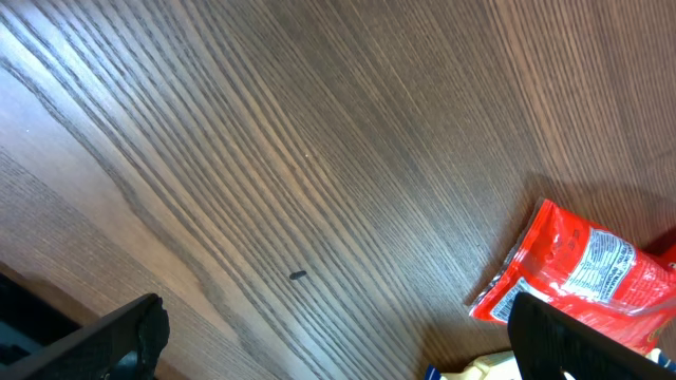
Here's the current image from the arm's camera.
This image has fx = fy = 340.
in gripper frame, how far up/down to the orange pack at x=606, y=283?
97 mm down
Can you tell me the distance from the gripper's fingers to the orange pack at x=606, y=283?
249 mm
